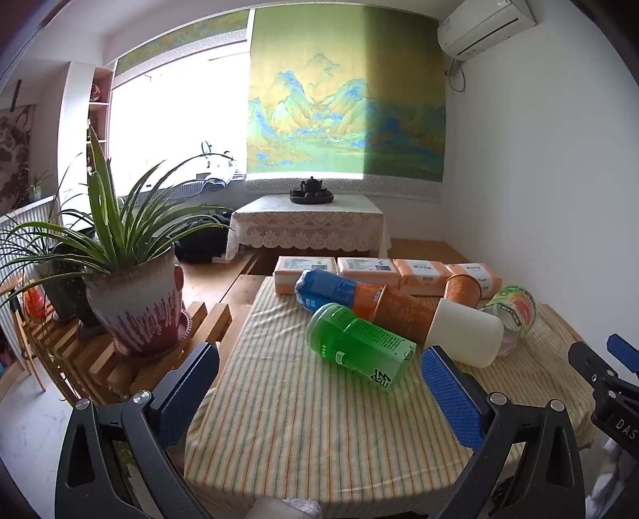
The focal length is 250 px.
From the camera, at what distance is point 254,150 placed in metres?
1.616

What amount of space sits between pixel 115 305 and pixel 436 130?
196.5cm

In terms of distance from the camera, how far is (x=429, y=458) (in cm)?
15.5

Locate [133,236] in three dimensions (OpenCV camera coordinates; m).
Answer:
(-0.253, -0.035, 0.264)

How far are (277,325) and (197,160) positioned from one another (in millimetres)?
2472

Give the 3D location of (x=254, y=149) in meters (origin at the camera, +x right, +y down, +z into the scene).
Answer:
(-0.466, -0.801, 1.611)

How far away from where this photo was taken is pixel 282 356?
0.962ft

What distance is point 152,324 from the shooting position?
0.259m

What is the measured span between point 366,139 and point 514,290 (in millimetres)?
1554

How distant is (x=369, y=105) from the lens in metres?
1.458

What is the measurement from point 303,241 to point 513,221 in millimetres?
1099

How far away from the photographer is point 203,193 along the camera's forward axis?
1.720m

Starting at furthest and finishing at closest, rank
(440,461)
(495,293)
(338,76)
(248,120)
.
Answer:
(248,120), (338,76), (495,293), (440,461)

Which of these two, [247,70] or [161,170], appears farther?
[161,170]

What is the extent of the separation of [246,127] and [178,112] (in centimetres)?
99.8

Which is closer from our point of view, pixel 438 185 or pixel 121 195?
pixel 438 185

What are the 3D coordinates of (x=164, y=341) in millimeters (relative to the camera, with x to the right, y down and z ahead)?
(-223, 115, 289)

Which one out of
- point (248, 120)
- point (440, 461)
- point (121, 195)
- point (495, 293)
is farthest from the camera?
point (121, 195)

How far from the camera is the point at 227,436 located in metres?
0.179

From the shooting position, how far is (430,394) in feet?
0.754

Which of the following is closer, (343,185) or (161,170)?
(343,185)

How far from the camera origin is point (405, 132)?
1.518 m

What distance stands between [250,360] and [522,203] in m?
1.323
